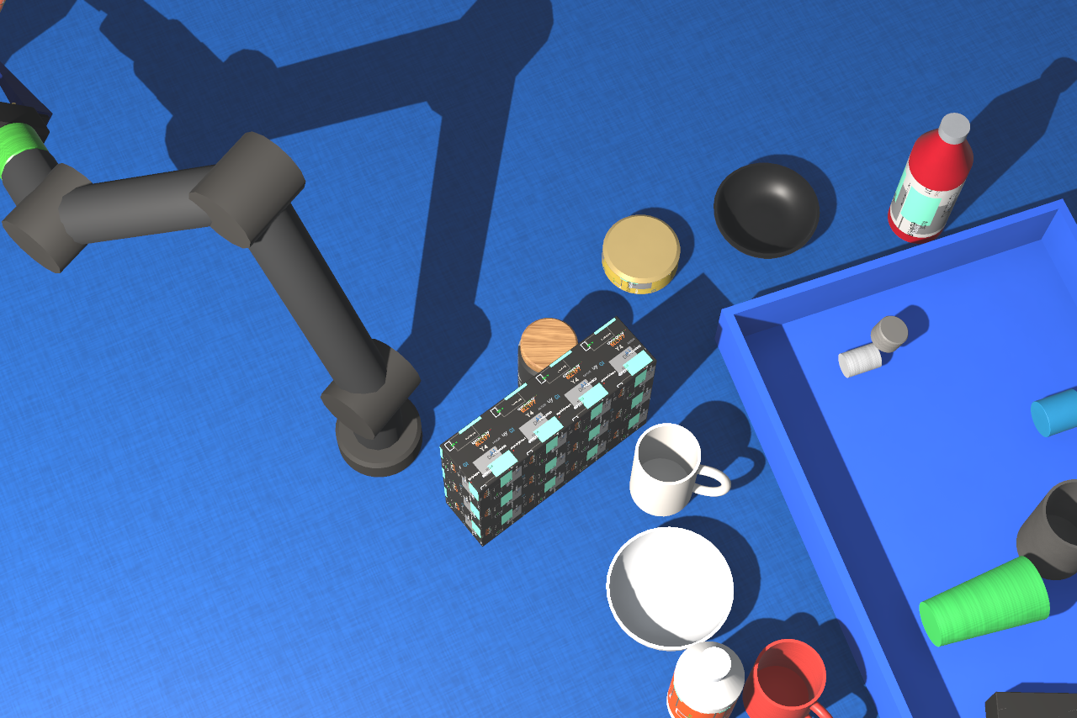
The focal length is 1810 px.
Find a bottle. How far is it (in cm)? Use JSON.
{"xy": [705, 682], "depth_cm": 168.3}
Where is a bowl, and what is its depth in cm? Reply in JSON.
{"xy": [670, 588], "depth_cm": 185.4}
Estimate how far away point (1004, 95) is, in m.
2.103
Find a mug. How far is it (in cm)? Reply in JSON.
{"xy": [670, 463], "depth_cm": 190.9}
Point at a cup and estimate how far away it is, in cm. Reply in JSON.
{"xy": [987, 604], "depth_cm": 178.8}
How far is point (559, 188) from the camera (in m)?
2.047
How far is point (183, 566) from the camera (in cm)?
186.3
